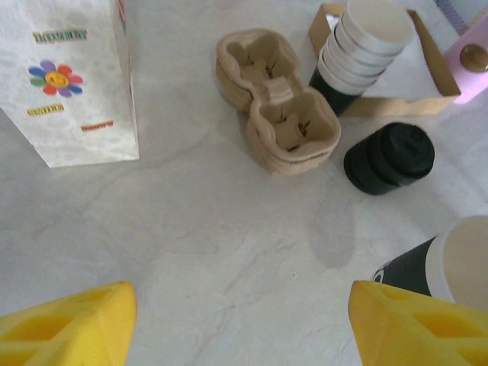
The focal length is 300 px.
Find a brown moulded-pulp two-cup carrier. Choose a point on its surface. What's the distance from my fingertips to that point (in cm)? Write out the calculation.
Where the fingertips would meet: pixel (242, 297), depth: about 9.3 cm
Brown moulded-pulp two-cup carrier: pixel (293, 127), depth: about 42.5 cm
Forward = object depth - fingertip depth = 42.5 - 9.3 = 33.2 cm
Right of the fingertips: about 7.6 cm
Down from the fingertips: about -11.5 cm
Total distance = sqrt(forward^2 + right^2 + down^2) = sqrt(33.2^2 + 7.6^2 + (-11.5)^2) = 35.9 cm
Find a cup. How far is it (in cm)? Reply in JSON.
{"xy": [378, 24], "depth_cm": 34.4}
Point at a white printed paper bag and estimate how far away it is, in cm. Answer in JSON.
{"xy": [66, 81], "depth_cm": 25.9}
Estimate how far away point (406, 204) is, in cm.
46.6
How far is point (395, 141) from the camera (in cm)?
39.7
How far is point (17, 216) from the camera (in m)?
0.35
